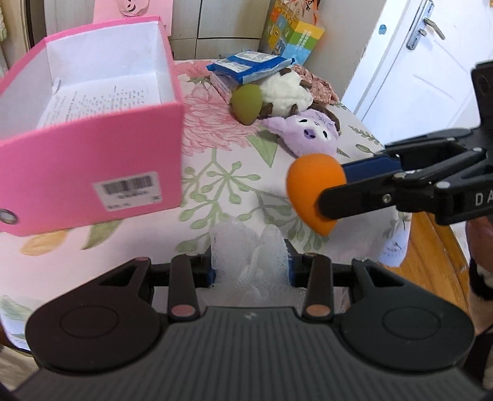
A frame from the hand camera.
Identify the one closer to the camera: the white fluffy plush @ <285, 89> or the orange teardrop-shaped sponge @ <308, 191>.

The orange teardrop-shaped sponge.

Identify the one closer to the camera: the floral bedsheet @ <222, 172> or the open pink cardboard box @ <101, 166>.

The open pink cardboard box.

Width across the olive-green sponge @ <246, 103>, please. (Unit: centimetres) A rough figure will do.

4 centimetres.

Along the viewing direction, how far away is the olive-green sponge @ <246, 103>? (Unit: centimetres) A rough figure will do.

28 centimetres.

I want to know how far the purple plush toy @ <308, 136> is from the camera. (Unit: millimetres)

265 millimetres.

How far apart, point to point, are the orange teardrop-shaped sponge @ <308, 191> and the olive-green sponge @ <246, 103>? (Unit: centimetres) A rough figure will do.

18 centimetres.

